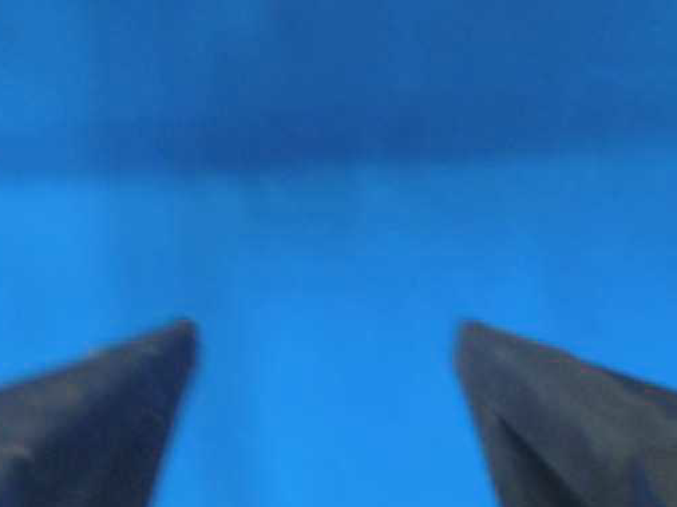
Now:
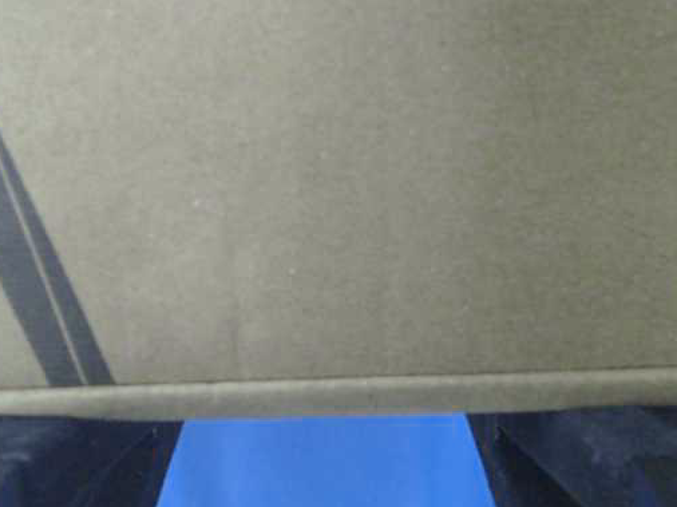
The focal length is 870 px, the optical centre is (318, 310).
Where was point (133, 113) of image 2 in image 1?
out of view
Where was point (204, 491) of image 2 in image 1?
[228, 393]
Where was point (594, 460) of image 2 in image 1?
on the gripper
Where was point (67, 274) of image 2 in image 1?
out of view
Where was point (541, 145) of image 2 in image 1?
out of view
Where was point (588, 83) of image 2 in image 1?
out of view
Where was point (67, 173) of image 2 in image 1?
out of view
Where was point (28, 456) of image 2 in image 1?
on the gripper
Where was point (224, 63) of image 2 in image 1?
out of view
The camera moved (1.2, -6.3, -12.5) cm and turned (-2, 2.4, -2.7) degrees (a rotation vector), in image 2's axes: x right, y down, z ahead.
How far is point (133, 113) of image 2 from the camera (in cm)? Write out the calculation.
Match in image 1: out of view, so can't triangulate
Depth ≈ 9.0 cm
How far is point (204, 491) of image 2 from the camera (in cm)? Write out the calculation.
Match in image 1: (228, 393)
Lens distortion: small
With the camera's turn undone = (228, 393) rotated by (2, -2.4, 2.7) degrees = (188, 358)
Shift in y = 358 - 491 = -133 px
Pixels from centre = 358 - 310 = 48 px
Depth = (focal length · move down - pixels from centre · move ahead) / shift = (870 · (-6.3) - 48 · (-12.5)) / (-133) = (-5481 - (-600)) / (-133) = -4881 / (-133) = 36.7 cm
